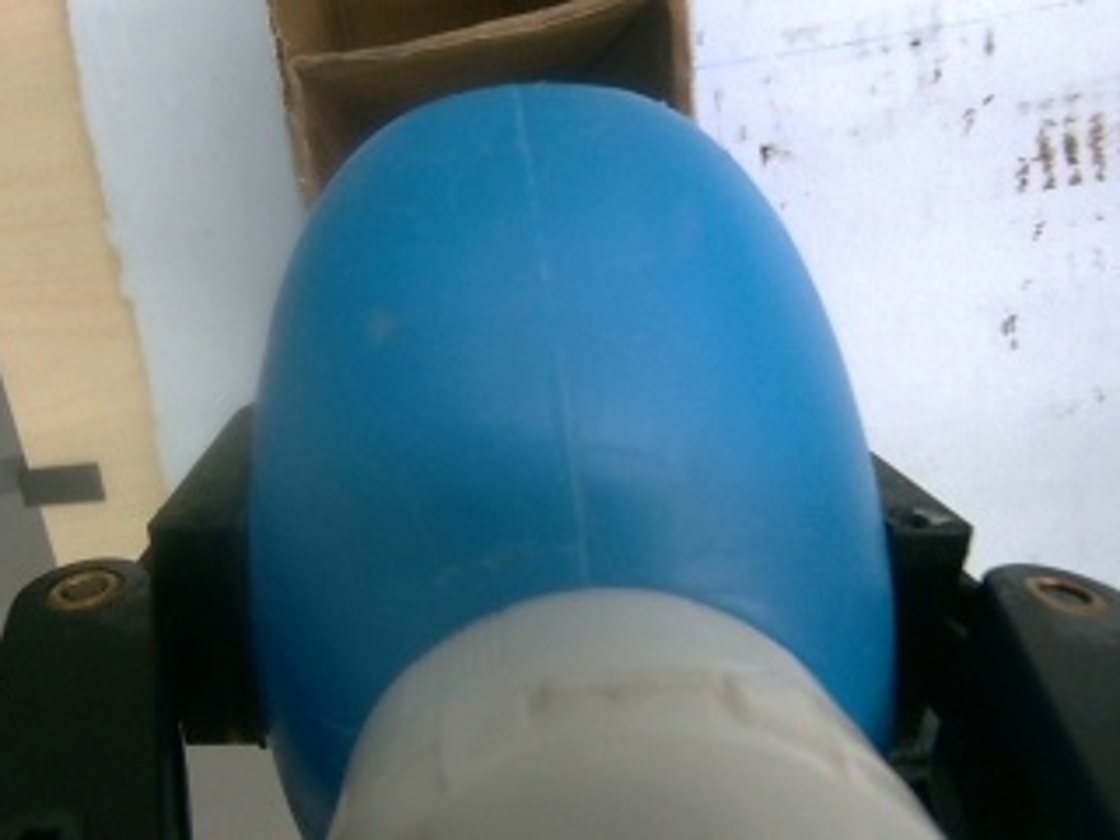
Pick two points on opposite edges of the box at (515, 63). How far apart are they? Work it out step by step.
Actual size ≈ 10.0 cm
Endpoints: (284, 100), (689, 36)
Size in the image = √((689 − 284)² + (100 − 36)²) = 410 px
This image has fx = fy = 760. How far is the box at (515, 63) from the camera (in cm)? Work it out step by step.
Distance from the camera = focal length × actual size ÷ size in the image = 760 × 10.0 ÷ 410 = 18.5 cm
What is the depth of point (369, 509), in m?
0.069
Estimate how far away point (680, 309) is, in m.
0.072
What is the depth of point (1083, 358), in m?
0.361
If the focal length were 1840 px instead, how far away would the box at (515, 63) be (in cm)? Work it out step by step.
Distance from the camera = focal length × actual size ÷ size in the image = 1840 × 10.0 ÷ 410 = 44.9 cm
